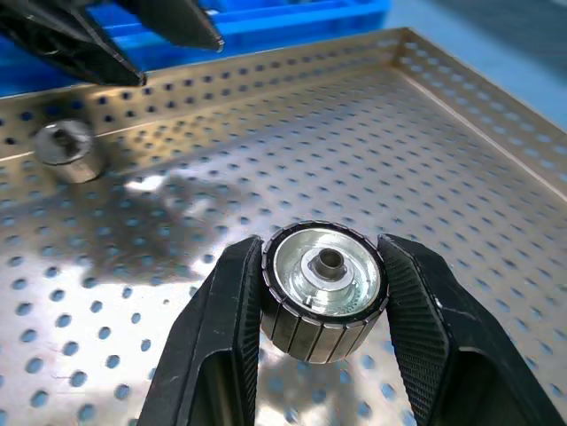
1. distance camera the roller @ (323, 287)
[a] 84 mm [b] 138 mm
a
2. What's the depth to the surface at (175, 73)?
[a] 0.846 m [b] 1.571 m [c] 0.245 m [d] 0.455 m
c
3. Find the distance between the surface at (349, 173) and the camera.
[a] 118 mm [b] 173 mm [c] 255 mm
c
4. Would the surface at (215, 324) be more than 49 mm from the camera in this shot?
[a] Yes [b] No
a
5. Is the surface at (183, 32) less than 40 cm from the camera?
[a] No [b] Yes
b
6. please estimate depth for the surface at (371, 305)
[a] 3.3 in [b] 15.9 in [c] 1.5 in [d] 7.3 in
a
